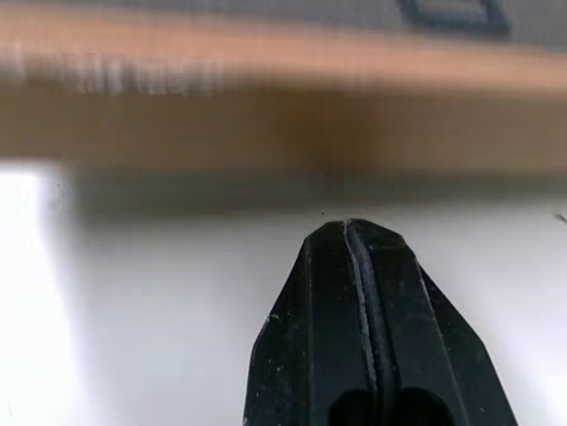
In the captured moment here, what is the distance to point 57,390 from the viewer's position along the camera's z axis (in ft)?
0.310

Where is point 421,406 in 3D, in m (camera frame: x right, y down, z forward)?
(0.016, 0.022, 0.057)

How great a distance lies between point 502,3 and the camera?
0.352 feet

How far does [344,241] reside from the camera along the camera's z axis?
0.259ft

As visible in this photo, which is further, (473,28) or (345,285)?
(473,28)

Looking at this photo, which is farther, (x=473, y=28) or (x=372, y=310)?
(x=473, y=28)

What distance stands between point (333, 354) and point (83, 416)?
0.057 m

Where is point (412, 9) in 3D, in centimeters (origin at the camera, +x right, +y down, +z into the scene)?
(2.6, -4.1, 9.8)

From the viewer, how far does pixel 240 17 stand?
0.273ft

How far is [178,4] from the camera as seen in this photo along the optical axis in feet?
0.272

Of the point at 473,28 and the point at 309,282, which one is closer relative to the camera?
the point at 309,282

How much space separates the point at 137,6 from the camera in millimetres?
81

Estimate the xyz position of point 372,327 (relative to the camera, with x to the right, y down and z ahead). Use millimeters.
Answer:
(12, 15, 65)

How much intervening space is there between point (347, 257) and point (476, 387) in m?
0.025

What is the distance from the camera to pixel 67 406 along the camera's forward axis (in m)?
0.093

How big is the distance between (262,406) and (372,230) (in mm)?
34

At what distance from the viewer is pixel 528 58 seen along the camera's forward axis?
0.310ft

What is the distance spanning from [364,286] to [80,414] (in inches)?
2.36

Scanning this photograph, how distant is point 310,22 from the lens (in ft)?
0.292

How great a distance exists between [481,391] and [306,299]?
24 millimetres

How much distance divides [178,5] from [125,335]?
63 mm
